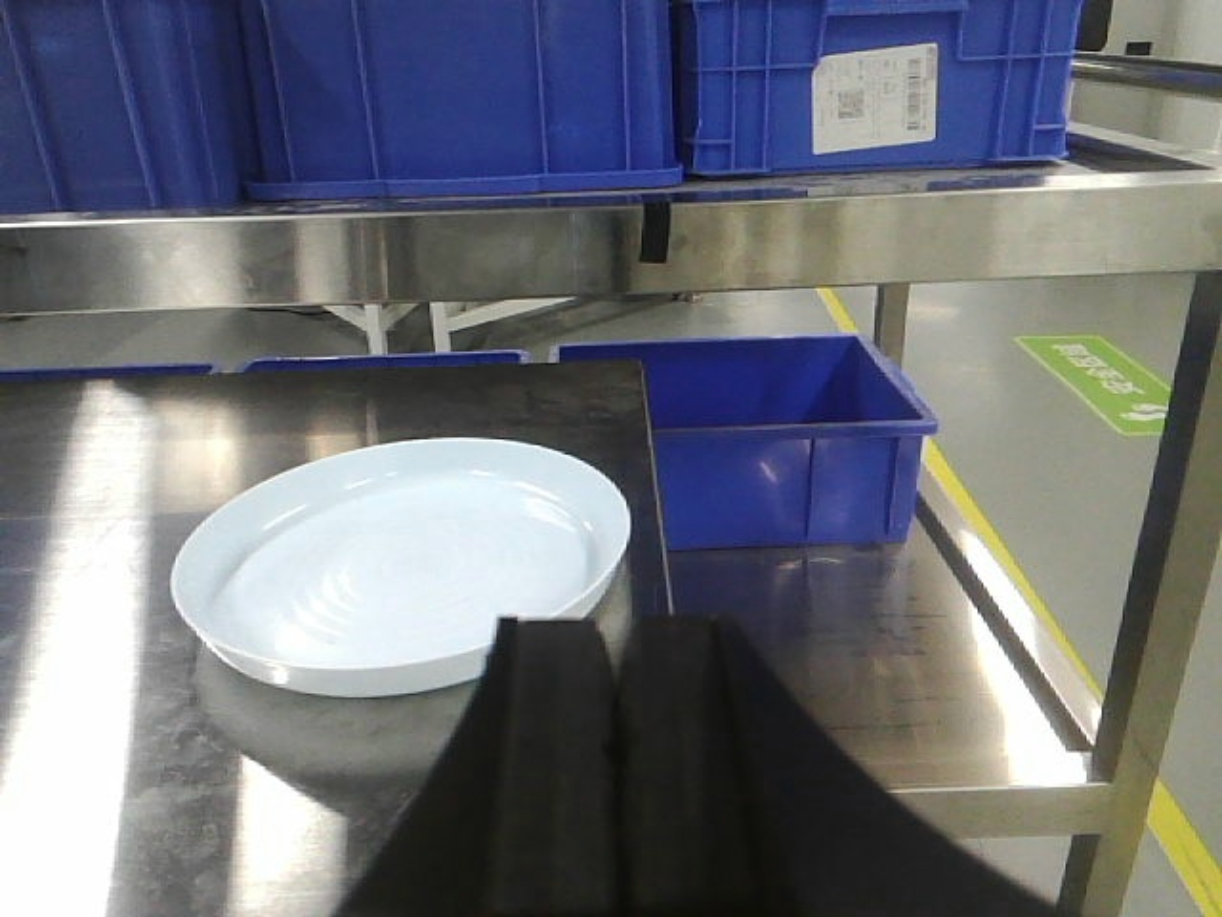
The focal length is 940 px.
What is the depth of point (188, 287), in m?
0.610
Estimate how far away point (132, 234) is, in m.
0.598
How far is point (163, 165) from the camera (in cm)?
65.6
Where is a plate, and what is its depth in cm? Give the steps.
Position in the image: (358, 574)
Opposite edges: (178, 605), (628, 530)
Size in the image = √((628 - 178)² + (605 - 530)²) = 456 px
True size ≈ 17.4 cm
Depth = focal length × true size / size in the image = 940 × 17.4 / 456 = 35.9 cm
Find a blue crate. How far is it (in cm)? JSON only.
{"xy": [787, 438], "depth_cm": 108.9}
